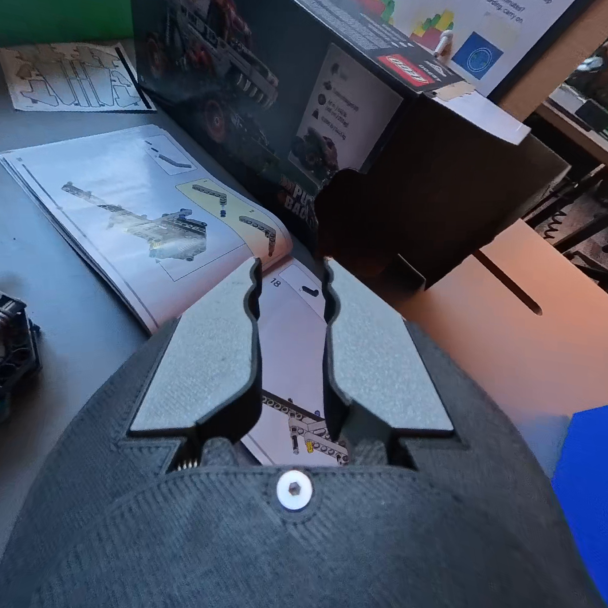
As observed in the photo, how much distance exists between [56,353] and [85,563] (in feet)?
0.518

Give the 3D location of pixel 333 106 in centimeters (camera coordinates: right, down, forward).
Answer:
(1.8, -12.6, 17.8)

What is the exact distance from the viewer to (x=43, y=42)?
26.8 cm

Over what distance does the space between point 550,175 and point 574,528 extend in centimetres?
21.9

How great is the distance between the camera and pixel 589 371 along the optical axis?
0.329m

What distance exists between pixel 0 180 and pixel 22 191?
0.016 metres

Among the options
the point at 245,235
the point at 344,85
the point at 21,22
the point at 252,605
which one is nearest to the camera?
the point at 252,605

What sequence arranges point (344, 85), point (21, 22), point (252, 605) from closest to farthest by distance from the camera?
point (252, 605)
point (344, 85)
point (21, 22)

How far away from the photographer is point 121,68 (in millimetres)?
291

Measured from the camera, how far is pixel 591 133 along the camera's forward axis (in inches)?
44.31

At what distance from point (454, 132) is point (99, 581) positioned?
223mm

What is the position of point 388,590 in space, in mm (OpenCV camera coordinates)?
(11, 38, 43)

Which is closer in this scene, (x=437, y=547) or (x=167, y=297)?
(x=437, y=547)

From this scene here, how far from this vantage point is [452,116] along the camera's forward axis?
0.151 meters

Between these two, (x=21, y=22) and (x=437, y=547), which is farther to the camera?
(x=21, y=22)

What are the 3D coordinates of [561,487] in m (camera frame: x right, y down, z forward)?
(0.184, 0.129, 0.226)

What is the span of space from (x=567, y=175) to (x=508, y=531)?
1.646 meters

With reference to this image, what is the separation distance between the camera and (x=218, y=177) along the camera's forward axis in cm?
26.7

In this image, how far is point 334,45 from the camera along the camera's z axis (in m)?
0.160

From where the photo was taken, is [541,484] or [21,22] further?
[21,22]

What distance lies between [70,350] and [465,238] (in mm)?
288

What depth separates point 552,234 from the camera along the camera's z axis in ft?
7.302

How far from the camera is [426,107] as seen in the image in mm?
155
